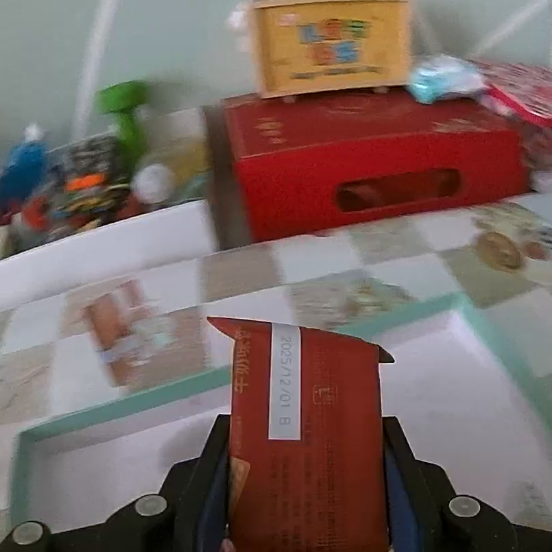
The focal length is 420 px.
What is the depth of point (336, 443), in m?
0.103
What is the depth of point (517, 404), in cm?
21.8
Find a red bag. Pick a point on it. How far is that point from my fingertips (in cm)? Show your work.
Where the fingertips would meet: pixel (305, 432), depth ≈ 12.9 cm
Red bag: pixel (308, 492), depth ≈ 9.6 cm
Ahead = object depth - fingertip depth = 9.6 - 12.9 = -3.3 cm
Right of the fingertips ≈ 0.0 cm
Down from the fingertips ≈ 0.6 cm
Straight-line distance = √(ahead² + right² + down²) = √((-3.3)² + 0.0² + 0.6²) = 3.4 cm
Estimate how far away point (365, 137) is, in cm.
40.5
